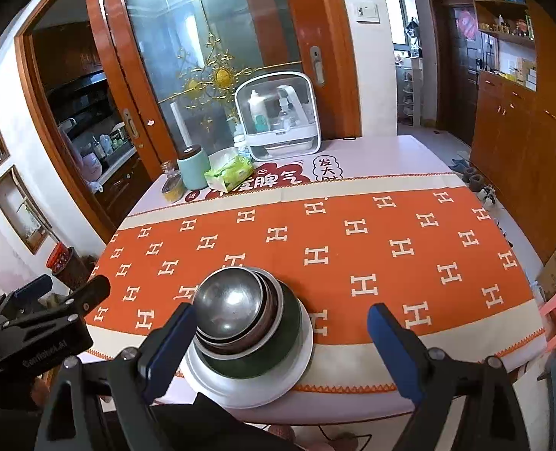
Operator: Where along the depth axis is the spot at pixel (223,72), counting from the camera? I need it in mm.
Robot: 725 mm
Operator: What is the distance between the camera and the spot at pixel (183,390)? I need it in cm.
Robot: 28.5 cm
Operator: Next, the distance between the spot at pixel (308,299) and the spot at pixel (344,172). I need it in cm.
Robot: 42.2 cm
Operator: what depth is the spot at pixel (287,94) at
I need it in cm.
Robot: 67.2 cm
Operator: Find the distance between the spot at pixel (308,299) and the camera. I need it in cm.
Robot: 37.9 cm
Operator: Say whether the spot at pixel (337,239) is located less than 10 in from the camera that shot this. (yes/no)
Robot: no
